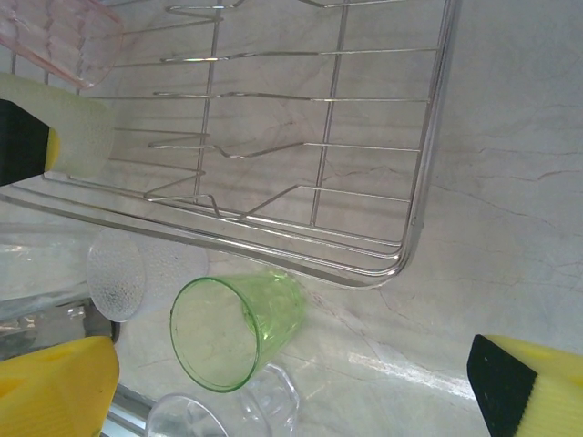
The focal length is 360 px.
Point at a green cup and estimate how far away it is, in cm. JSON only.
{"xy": [231, 322], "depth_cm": 29.8}
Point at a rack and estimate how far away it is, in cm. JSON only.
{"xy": [342, 227], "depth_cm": 26.4}
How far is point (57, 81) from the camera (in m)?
0.439
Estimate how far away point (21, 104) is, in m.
0.258
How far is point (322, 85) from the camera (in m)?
0.270
